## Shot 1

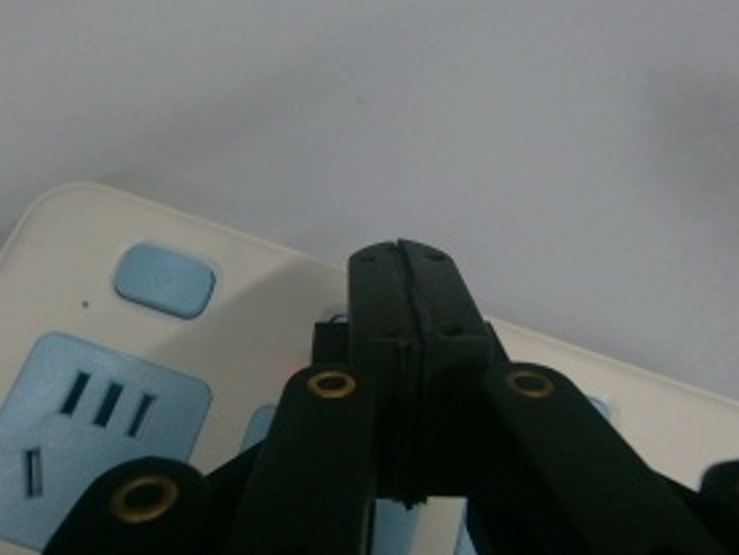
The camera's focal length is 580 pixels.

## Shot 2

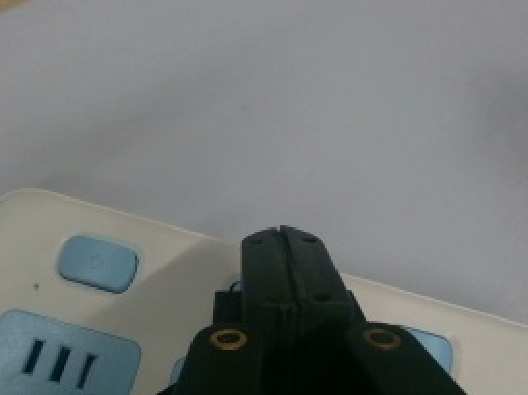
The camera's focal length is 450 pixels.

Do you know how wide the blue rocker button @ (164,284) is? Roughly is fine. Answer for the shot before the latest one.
12 millimeters
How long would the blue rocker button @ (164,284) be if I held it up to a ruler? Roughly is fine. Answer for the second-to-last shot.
19 millimeters
